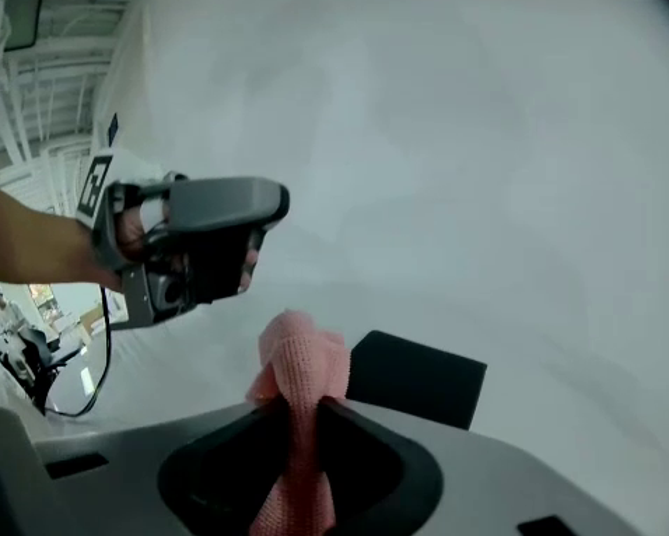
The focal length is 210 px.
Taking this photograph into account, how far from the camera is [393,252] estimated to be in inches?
15.63

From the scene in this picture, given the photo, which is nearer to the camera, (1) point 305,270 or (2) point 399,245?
(2) point 399,245

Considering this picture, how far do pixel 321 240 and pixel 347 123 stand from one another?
22.9 centimetres

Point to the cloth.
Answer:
(301,371)

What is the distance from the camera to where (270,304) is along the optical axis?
505mm

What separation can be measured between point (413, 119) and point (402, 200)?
0.133 m

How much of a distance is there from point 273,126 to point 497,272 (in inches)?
19.69

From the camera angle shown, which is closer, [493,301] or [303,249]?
[493,301]

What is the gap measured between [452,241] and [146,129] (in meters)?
1.030

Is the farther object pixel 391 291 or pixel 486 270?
pixel 391 291

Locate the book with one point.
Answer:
(420, 377)

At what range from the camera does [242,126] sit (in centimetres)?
41.4

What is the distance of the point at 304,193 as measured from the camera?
42.7cm

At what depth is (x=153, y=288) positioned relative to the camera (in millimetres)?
131

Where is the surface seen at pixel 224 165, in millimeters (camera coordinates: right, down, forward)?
(-270, -268, 473)

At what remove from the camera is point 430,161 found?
1.043ft

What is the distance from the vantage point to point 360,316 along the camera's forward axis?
468 mm

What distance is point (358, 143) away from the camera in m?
0.349

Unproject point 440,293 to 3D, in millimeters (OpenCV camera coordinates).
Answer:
(198, 44, 381)
